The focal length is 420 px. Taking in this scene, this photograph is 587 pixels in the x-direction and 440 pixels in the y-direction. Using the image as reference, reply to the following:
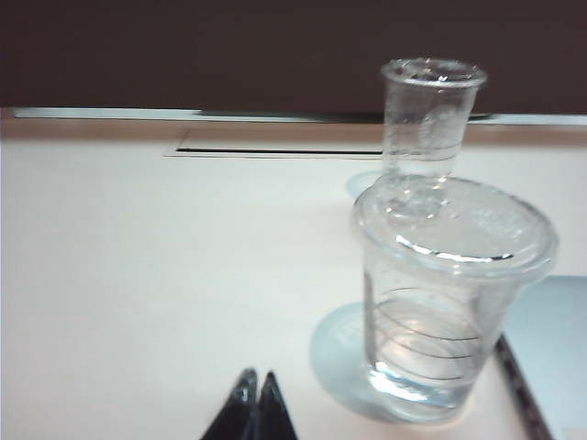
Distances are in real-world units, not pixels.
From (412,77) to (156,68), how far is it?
440 mm

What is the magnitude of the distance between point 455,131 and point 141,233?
31.8 cm

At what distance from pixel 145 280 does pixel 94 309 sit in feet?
0.148

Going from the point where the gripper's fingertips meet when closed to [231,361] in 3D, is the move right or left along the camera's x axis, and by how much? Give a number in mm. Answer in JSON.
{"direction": "left", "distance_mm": 38}

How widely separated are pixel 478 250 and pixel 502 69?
59.5 centimetres

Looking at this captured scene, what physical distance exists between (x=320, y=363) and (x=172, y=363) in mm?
99

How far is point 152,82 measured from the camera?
66.1 cm

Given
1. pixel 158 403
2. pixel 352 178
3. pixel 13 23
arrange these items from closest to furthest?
pixel 158 403, pixel 352 178, pixel 13 23

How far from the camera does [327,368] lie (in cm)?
27.8

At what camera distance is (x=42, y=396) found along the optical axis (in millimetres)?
258

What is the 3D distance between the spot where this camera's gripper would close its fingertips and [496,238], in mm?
135

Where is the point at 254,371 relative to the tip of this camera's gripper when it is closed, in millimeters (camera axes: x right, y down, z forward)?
(-22, 62, 181)

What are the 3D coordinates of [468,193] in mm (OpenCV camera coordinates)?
(85, -14, 212)

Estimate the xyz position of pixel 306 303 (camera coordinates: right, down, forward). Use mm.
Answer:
(4, 66, 332)

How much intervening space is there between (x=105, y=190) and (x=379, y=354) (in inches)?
15.38

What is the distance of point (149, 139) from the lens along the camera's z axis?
0.629 meters

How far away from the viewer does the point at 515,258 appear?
0.176 m

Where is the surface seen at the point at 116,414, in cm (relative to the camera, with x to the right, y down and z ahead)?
(-11.0, 11.5, 24.8)

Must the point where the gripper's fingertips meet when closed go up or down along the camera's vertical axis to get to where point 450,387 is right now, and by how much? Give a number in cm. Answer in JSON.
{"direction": "down", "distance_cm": 5.2}

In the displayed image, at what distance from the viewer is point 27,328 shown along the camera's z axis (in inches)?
12.01

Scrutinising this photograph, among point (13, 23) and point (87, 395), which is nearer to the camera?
point (87, 395)

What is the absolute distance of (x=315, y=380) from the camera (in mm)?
270

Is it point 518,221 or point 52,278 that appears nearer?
point 518,221

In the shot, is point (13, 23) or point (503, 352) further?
point (13, 23)

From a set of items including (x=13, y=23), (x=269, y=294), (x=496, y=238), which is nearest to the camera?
(x=496, y=238)

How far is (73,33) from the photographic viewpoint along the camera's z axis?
0.617 metres

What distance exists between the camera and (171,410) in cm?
25.1
